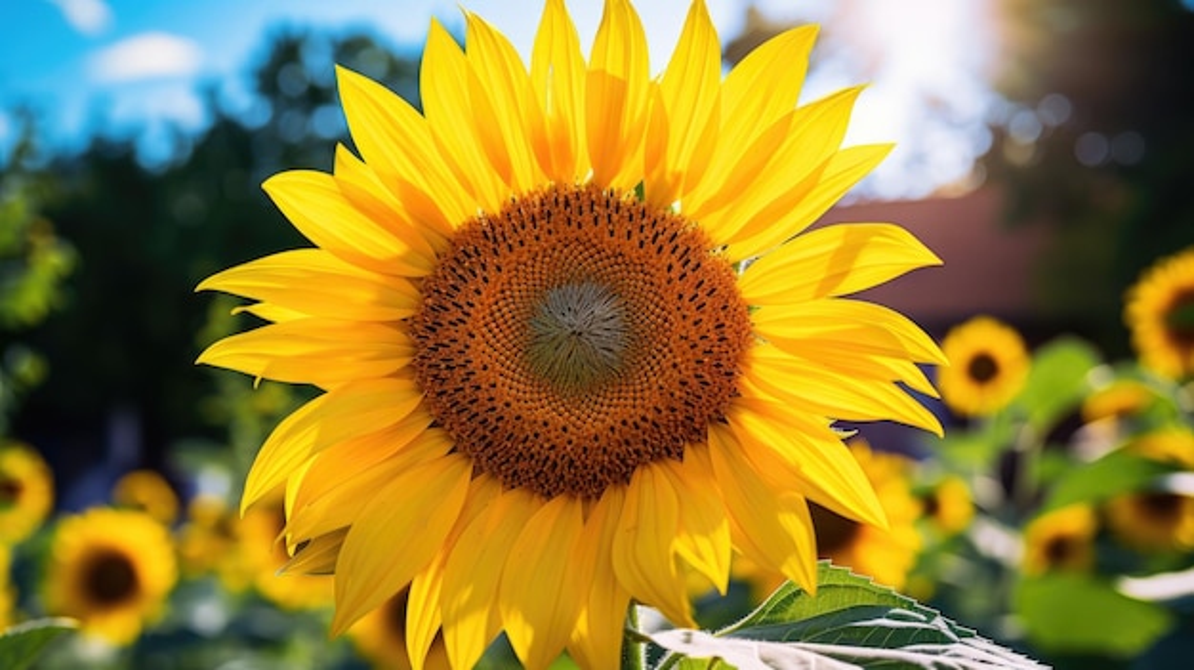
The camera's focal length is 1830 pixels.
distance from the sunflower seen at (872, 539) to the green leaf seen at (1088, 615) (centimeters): 33
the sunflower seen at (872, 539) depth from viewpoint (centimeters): 228
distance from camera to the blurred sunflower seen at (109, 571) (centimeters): 271
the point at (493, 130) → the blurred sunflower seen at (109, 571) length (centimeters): 161
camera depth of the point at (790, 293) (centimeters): 130
